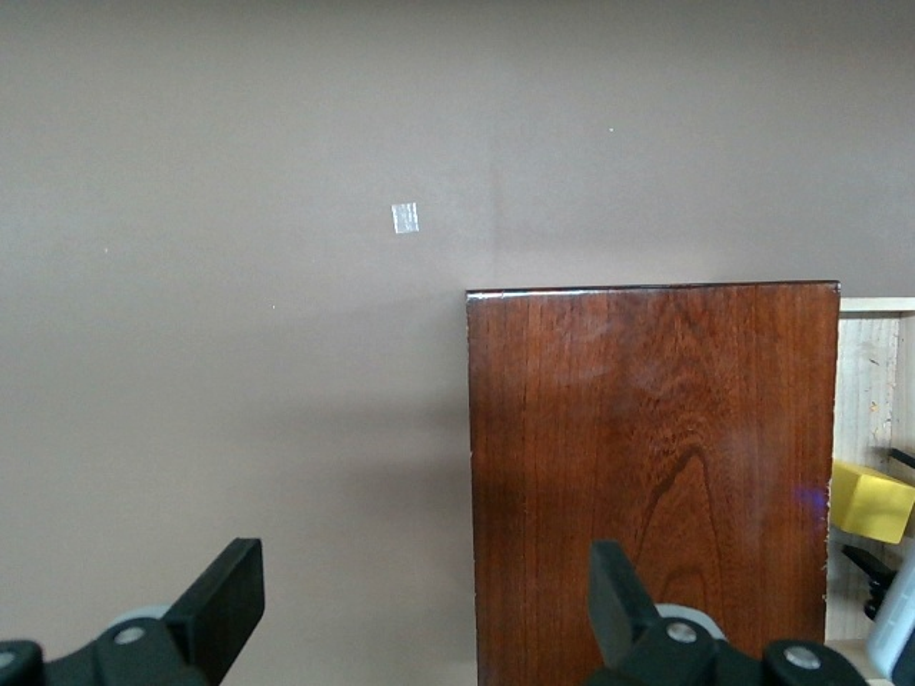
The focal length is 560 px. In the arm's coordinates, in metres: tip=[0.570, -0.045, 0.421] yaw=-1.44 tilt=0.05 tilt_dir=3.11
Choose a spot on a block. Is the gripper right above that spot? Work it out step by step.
Block: pixel (869, 502)
Going straight down, the gripper lands at: (455, 354)
Gap right in the picture ≈ 0.329 m
Gap up in the picture ≈ -0.102 m
Picture right, in the arm's axes = (cos(yaw), sin(yaw)) = (cos(-1.44), sin(-1.44)) = (0.130, -0.991)
Picture up, in the arm's axes = (-sin(yaw), cos(yaw)) = (0.991, 0.130)
Move = gap right × picture right + gap up × picture up = 0.329 × (0.130, -0.991) + (-0.102) × (0.991, 0.130) = (-0.058, -0.339) m
Goal = tip + move = (0.570, -0.045) + (-0.058, -0.339) = (0.512, -0.384) m
Length of the move = √((-0.058)² + (-0.339)²) = 0.344 m
Lined up (within 0.02 m)? 0.344 ≥ 0.02, so no
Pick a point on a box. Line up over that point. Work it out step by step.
Box: pixel (651, 472)
Going straight down, the gripper lands at: (455, 354)
Gap right in the picture ≈ 0.140 m
Gap up in the picture ≈ -0.057 m
Picture right, in the arm's axes = (cos(yaw), sin(yaw)) = (cos(-1.44), sin(-1.44)) = (0.130, -0.991)
Picture up, in the arm's axes = (-sin(yaw), cos(yaw)) = (0.991, 0.130)
Move = gap right × picture right + gap up × picture up = 0.140 × (0.130, -0.991) + (-0.057) × (0.991, 0.130) = (-0.038, -0.146) m
Goal = tip + move = (0.570, -0.045) + (-0.038, -0.146) = (0.532, -0.191) m
Length of the move = √((-0.038)² + (-0.146)²) = 0.151 m
Lined up to begin with (within 0.02 m)? 0.151 ≥ 0.02, so no
